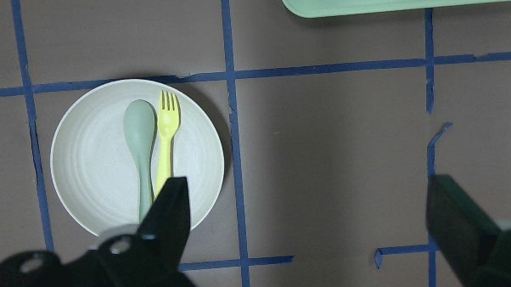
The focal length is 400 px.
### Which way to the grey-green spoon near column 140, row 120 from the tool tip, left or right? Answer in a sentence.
With respect to the fingers, the grey-green spoon near column 140, row 120 is located on the left.

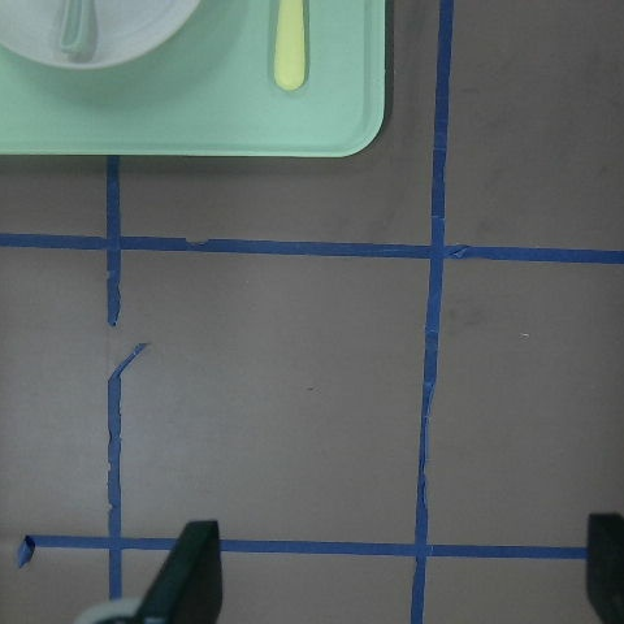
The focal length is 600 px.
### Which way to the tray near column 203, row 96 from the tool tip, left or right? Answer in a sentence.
With respect to the fingers, the tray near column 203, row 96 is located on the left.

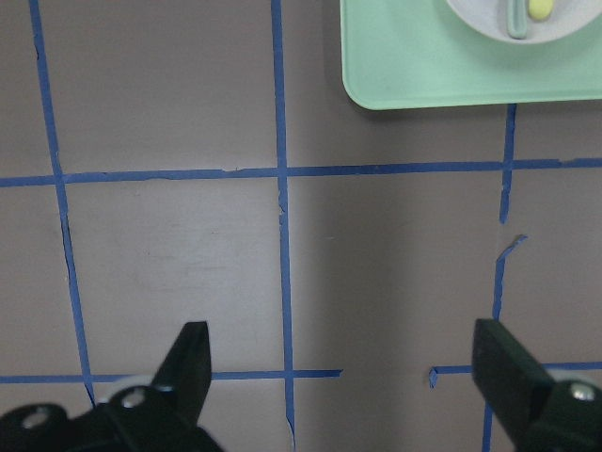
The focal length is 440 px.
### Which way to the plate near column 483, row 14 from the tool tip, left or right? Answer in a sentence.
With respect to the fingers, the plate near column 483, row 14 is located on the right.

